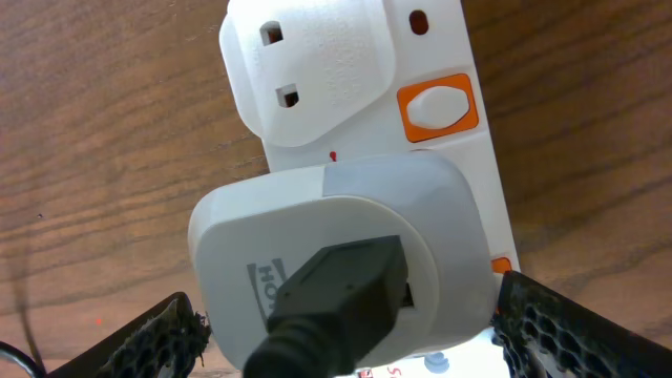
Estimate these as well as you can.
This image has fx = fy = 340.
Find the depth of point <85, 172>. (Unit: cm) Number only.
15.2
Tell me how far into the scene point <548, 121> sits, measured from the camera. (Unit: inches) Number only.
4.2
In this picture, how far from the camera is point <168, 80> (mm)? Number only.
136
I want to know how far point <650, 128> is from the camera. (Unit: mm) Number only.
102
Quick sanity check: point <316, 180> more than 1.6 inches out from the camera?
yes
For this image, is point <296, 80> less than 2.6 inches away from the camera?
no
